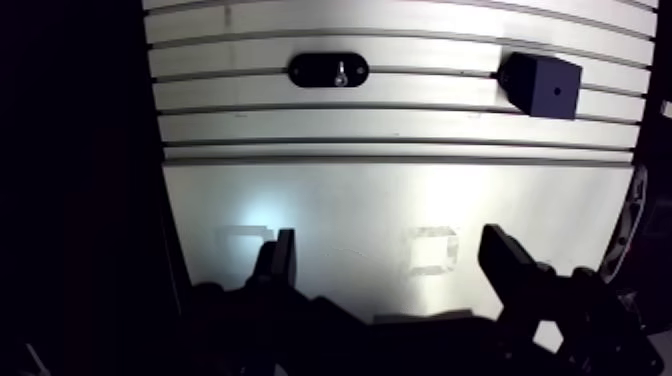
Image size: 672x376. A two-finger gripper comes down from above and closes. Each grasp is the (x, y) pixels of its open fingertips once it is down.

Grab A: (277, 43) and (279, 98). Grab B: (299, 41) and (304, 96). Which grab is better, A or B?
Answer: B

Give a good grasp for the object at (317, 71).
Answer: [[313, 99], [317, 37]]

